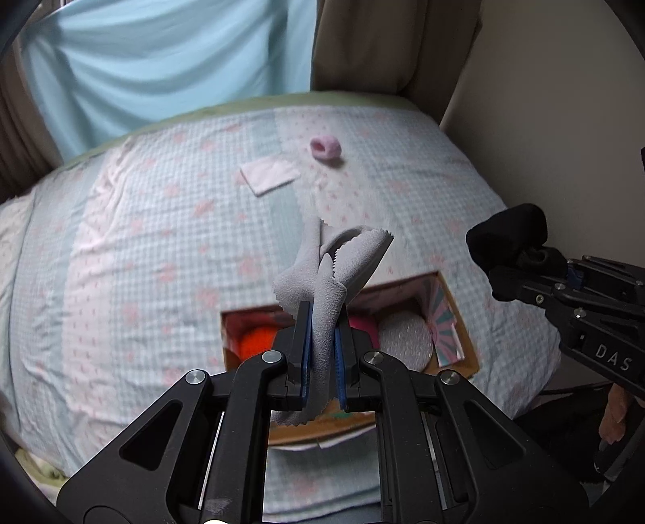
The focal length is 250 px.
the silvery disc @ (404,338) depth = 35.9cm
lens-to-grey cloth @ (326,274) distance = 11.9cm
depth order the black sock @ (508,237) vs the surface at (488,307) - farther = the surface at (488,307)
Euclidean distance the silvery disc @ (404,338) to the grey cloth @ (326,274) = 30.2cm
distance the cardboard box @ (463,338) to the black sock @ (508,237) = 24.9cm
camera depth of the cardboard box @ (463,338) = 29.0cm
